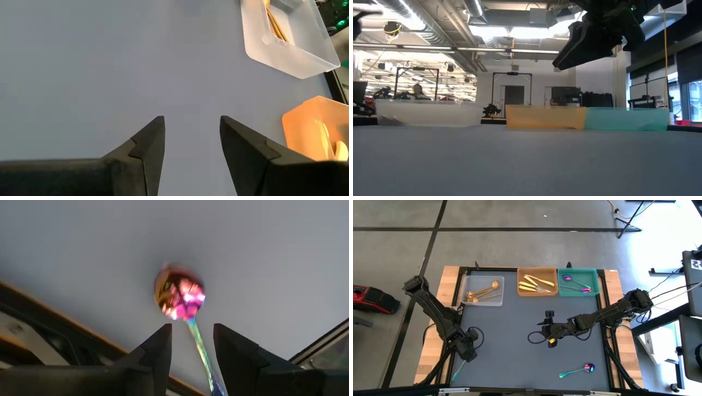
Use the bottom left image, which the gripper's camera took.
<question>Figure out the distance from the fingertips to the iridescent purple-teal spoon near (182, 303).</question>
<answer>approx 6.0 centimetres</answer>
